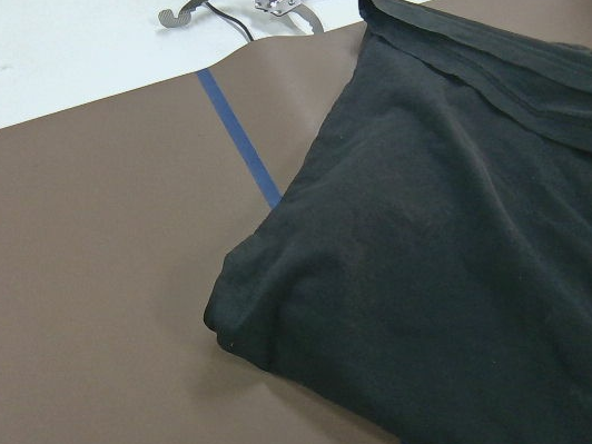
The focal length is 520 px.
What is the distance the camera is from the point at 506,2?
45.0cm

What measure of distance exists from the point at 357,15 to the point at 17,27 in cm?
37.5

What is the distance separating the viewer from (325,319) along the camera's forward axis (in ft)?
0.893

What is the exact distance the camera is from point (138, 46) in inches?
21.91

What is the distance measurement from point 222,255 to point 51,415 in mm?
121

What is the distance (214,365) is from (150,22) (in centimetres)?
43.9

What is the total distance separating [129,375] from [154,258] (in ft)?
0.226

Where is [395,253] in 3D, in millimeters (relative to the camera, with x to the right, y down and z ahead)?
(58, 18, 299)

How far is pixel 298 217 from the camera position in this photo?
0.977 feet

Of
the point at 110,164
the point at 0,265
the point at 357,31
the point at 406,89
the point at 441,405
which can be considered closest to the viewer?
the point at 441,405

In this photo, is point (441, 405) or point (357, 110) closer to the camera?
point (441, 405)

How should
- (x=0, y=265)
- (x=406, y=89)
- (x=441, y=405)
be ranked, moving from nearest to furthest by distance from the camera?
(x=441, y=405), (x=0, y=265), (x=406, y=89)

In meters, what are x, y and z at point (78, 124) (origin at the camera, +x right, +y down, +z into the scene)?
(-0.149, -0.067, 0.359)

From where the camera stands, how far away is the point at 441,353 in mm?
275

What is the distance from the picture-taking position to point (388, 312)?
0.936ft

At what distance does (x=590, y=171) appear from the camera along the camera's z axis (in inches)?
13.43

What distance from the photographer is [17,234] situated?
0.312 meters

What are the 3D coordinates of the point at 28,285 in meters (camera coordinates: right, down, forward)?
(-0.151, 0.036, 0.295)

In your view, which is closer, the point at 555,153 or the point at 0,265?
the point at 0,265

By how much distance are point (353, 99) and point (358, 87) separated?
0.013m

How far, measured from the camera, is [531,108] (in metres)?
0.371

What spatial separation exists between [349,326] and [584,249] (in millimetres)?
154

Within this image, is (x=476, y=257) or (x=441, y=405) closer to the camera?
(x=441, y=405)
